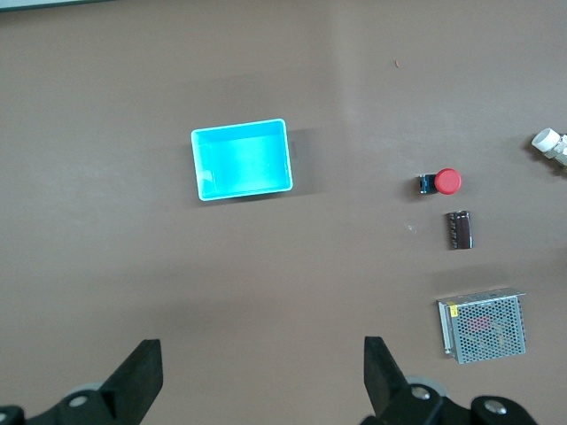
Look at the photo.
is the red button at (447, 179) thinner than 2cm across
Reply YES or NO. NO.
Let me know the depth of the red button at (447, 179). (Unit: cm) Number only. 49.8
